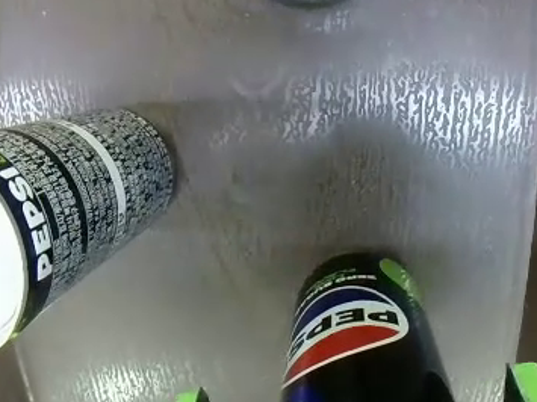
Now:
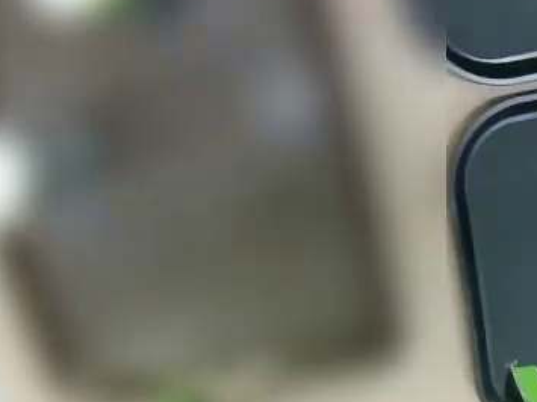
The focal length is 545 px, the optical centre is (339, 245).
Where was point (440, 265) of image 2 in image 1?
out of view
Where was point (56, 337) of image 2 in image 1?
out of view
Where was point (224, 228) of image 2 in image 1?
hidden
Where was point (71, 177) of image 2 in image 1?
hidden
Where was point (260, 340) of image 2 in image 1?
out of view
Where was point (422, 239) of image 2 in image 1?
out of view
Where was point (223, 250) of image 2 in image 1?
hidden
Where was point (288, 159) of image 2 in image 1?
[448, 279]
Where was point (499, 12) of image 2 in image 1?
out of view
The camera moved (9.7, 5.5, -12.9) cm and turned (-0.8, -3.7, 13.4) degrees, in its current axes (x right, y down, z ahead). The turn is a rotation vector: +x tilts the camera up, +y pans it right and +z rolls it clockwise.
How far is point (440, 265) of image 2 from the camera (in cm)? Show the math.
In image 1: out of view, so can't triangulate
Depth ≈ 38.2 cm
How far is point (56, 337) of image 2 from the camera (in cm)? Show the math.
In image 1: out of view, so can't triangulate
Depth ≈ 40.5 cm
